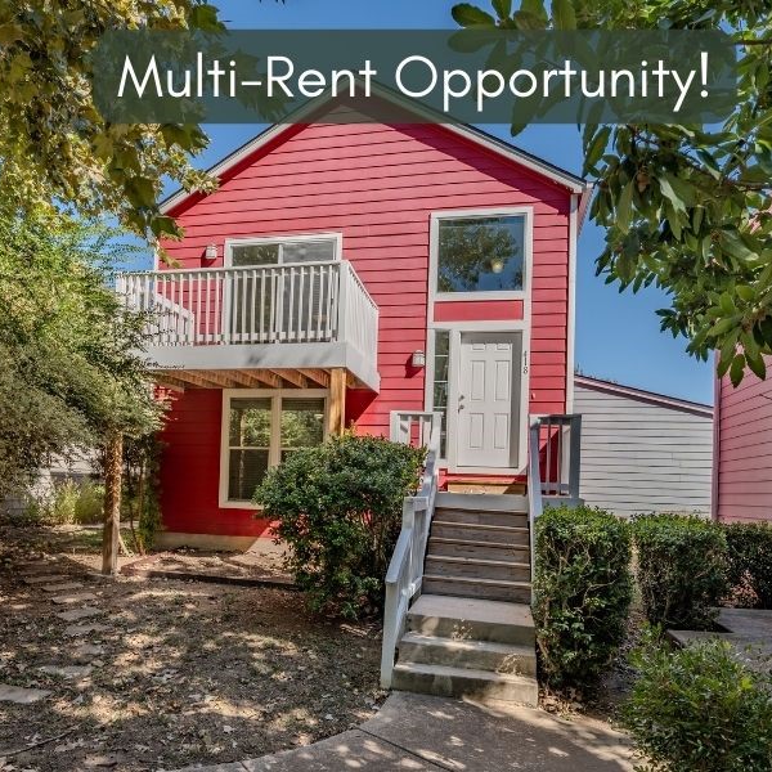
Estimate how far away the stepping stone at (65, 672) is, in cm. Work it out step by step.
Opposite edges: (38, 670), (91, 671)
Actual size ≈ 37.7 cm
Size in the image = √((91 − 38)² + (671 − 670)²) = 53 px
Focal length ≈ 630 px
Depth = focal length × actual size / size in the image = 630 × 37.7 / 53 = 448.1 cm
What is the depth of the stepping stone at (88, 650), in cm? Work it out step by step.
Opposite edges: (71, 655), (103, 647)
Actual size ≈ 25.3 cm
Size in the image = √((103 − 71)² + (655 − 647)²) = 33 px
Depth = focal length × actual size / size in the image = 630 × 25.3 / 33 = 483.0 cm
